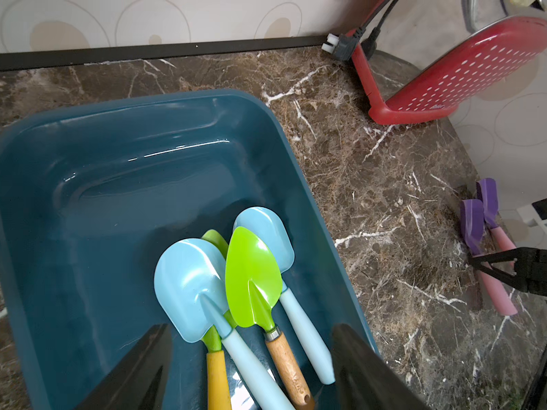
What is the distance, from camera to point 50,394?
0.131m

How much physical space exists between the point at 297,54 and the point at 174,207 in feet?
1.106

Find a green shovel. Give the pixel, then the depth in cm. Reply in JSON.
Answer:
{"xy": [251, 277], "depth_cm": 24.1}

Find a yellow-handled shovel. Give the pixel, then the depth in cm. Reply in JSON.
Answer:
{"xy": [219, 376], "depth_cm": 21.1}

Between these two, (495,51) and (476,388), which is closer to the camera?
(495,51)

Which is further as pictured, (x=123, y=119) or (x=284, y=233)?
(x=284, y=233)

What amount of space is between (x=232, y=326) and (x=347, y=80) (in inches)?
17.65

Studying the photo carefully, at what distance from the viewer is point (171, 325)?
220 mm

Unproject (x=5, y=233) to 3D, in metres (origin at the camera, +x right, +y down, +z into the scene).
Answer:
(-0.178, 0.018, 0.134)

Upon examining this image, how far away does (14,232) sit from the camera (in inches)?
5.60

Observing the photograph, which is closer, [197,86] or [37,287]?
[37,287]

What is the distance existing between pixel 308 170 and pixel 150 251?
0.794 ft

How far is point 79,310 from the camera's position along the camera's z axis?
0.187 m

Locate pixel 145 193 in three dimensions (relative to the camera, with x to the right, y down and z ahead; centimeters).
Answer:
(-14.0, -1.1, 23.6)

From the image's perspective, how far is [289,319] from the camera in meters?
0.270

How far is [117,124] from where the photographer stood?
19.4cm

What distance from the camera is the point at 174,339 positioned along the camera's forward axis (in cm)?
21.8

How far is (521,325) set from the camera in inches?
20.30

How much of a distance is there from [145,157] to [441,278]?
0.508 m
